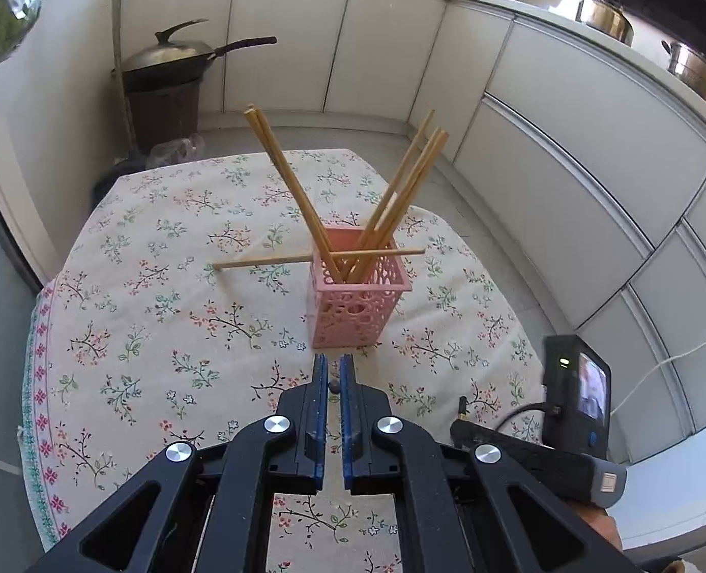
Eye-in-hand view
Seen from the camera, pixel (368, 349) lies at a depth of 331 millimeters.
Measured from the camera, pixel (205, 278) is 334 millimeters away.
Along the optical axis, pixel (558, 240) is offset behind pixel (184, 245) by 379 millimeters.
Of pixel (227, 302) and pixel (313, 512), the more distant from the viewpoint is pixel (227, 302).
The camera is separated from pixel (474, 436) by 188 millimeters.
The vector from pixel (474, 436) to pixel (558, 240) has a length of 767 millimeters.
